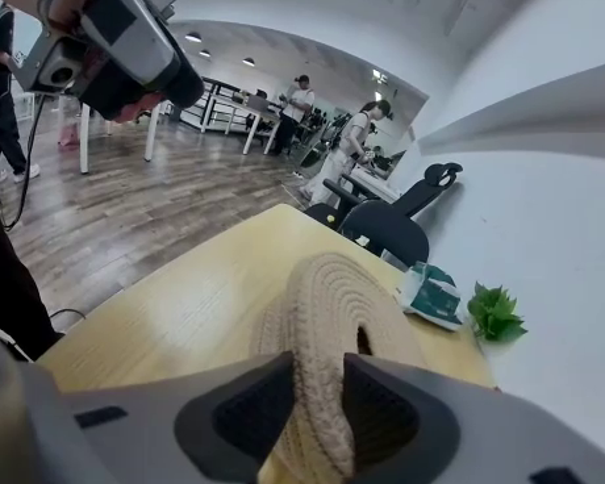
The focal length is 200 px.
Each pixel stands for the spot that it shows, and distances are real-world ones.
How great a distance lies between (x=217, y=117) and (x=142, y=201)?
361.9 cm

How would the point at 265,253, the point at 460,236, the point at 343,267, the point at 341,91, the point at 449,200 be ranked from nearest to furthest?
the point at 343,267
the point at 265,253
the point at 460,236
the point at 449,200
the point at 341,91

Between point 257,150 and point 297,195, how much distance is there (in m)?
1.959

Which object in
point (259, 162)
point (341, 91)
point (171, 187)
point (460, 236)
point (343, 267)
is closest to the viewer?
point (343, 267)

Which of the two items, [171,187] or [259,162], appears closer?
[171,187]

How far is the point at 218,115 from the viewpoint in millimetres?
3993

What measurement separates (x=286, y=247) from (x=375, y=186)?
1587mm

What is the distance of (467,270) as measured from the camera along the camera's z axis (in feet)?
1.850

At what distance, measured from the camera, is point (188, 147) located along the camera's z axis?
2712 mm

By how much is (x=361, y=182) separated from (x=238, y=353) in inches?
69.49

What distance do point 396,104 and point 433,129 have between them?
3.458 m

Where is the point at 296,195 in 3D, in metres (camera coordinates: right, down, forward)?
(-0.090, -0.680, 2.868)

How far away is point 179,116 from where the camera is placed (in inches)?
141.88

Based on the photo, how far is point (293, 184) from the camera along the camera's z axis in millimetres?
3189

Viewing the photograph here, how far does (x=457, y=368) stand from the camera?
0.834ft

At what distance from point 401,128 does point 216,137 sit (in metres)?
4.317

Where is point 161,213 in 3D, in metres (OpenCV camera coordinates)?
(-1.108, -0.234, 1.403)

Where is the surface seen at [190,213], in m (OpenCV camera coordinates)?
(-0.933, -0.243, 1.554)

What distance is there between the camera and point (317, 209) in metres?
1.469

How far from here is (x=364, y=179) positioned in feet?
5.574

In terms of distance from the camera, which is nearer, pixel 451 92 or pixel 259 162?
pixel 451 92

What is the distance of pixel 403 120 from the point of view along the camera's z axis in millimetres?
4216

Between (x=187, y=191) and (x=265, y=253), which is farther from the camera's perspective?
(x=187, y=191)
